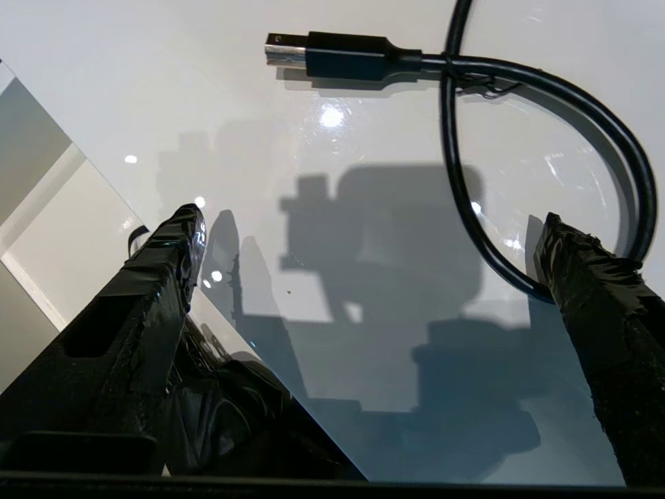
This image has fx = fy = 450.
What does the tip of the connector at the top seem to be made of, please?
Shiny metal
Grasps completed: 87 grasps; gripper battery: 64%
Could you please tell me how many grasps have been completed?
So far, 87 grasps have been completed.
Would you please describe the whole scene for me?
Two dark gripper fingers, which look wrapped in shiny black material, reach in from the lower left and right over a glossy white surface. A black cable with a connector on its end curves across the upper right part of the view. Shadows fall across the middle of the surface, along with several bright reflections of lights.
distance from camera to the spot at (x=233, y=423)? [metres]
0.233
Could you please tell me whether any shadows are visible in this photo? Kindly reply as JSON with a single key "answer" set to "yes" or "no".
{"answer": "yes"}
